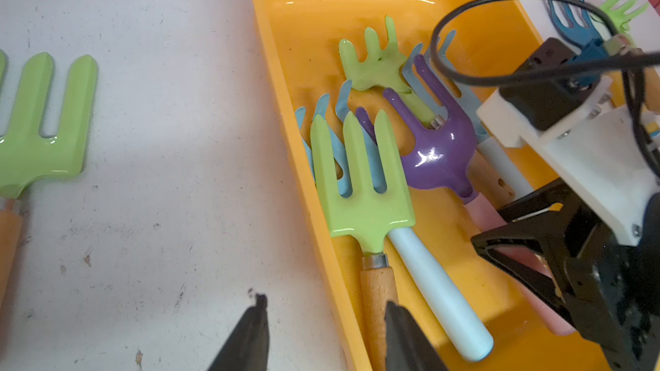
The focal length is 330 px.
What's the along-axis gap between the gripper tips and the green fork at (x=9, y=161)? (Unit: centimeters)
11.2 centimeters.
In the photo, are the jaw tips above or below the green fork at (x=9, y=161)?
Below.
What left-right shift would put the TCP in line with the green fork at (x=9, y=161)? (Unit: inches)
7.5 inches left.
